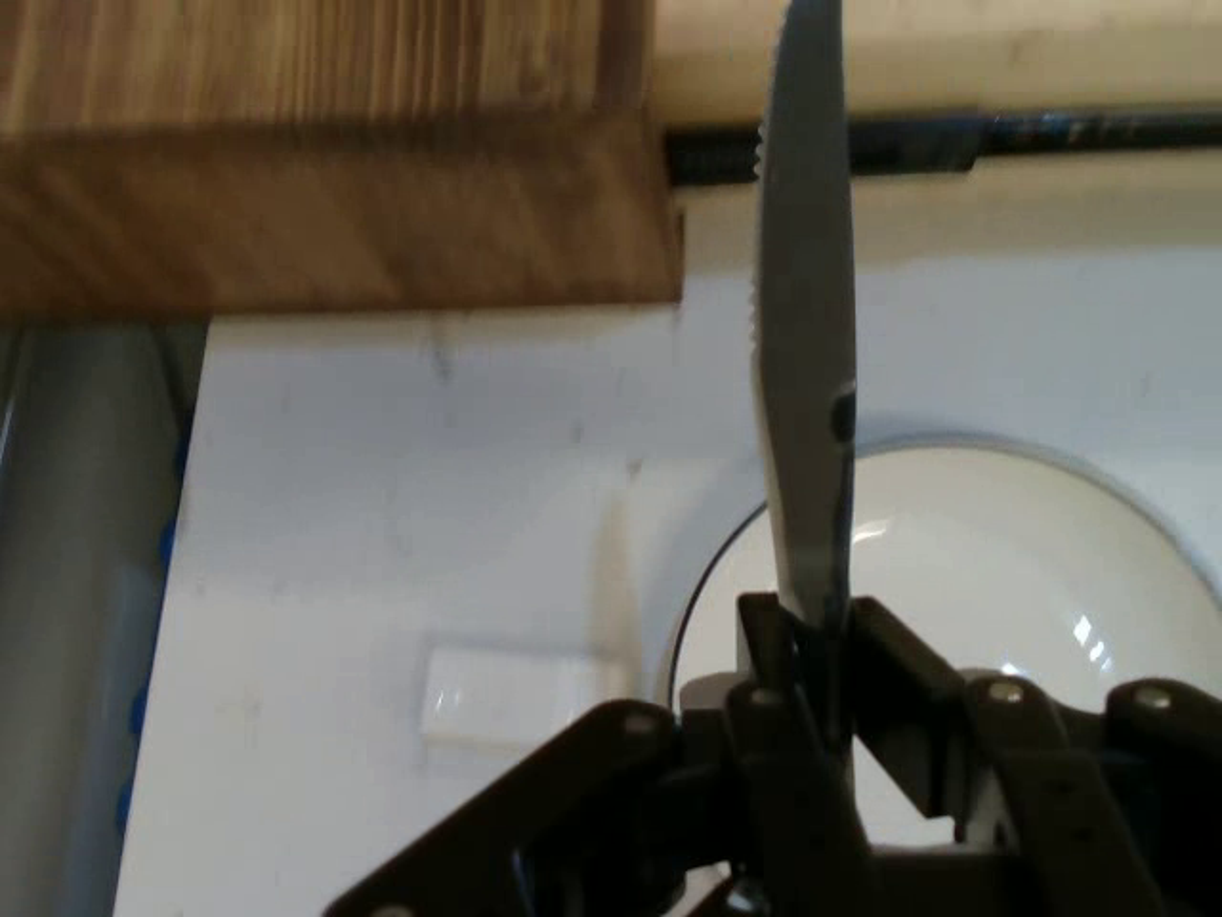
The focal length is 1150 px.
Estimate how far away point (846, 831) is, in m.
0.103
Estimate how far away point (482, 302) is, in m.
0.468
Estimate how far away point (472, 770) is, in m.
0.417
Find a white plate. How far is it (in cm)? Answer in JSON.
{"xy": [1020, 568], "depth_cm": 40.0}
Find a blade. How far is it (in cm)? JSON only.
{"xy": [804, 272], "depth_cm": 15.2}
